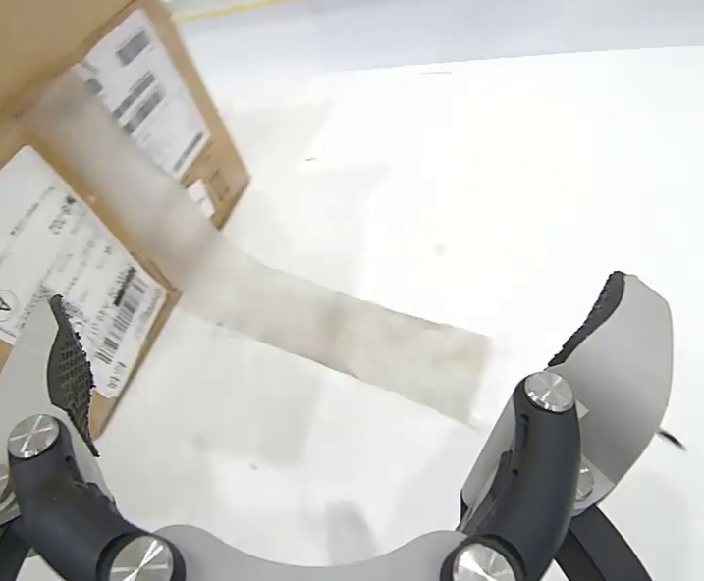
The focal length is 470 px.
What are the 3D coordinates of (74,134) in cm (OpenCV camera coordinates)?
(-14.7, -8.0, 23.8)

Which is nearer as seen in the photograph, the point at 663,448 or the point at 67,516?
the point at 67,516

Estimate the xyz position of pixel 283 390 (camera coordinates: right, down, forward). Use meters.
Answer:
(-0.038, 0.055, 0.259)

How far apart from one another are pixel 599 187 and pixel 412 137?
146mm

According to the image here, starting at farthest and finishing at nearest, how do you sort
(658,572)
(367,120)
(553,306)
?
1. (367,120)
2. (553,306)
3. (658,572)

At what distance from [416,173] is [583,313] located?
0.519 ft

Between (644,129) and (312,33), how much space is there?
2376 millimetres

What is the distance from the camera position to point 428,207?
1.032 feet

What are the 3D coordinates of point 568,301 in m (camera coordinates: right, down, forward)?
(0.109, 0.007, 0.241)

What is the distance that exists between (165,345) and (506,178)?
0.813 ft

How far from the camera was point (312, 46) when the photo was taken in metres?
2.209

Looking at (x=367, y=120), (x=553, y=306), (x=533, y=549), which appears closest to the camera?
(x=533, y=549)

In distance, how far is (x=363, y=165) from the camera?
0.365 meters

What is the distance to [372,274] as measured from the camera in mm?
292

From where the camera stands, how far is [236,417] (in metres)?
0.256

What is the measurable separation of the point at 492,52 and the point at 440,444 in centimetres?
188.2

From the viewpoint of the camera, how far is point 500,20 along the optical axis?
1.894 m

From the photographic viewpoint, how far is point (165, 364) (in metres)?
0.295

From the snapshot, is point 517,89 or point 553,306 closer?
point 553,306

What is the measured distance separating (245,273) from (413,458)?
0.172m

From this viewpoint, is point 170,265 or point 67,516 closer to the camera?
point 67,516

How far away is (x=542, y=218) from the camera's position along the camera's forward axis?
280 mm

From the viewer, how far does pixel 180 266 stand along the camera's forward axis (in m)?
0.324
